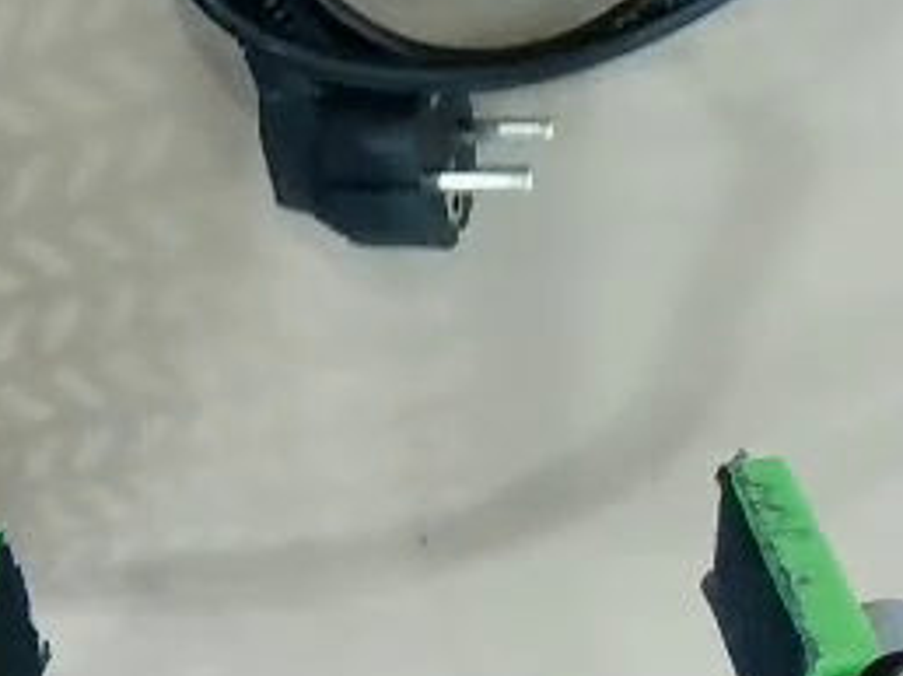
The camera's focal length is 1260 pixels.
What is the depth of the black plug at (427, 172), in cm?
24.3
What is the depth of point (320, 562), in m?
0.30
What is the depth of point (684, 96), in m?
0.26
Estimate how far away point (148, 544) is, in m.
0.30
